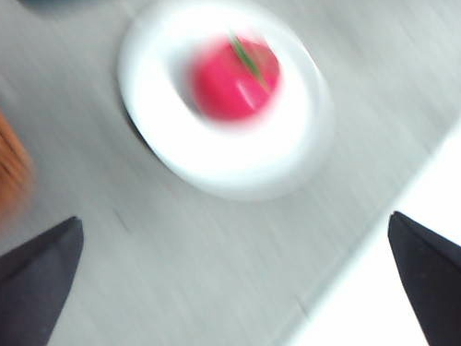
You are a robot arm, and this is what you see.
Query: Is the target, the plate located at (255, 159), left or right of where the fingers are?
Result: Right, no doubt.
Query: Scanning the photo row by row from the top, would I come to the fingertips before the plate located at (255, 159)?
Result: No.
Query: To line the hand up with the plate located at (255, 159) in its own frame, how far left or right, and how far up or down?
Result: Move 0.6 inches to the right and 3.3 inches down.
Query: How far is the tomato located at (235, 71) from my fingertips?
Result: I estimate 8.6 inches.
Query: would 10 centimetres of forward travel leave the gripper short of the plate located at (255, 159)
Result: yes
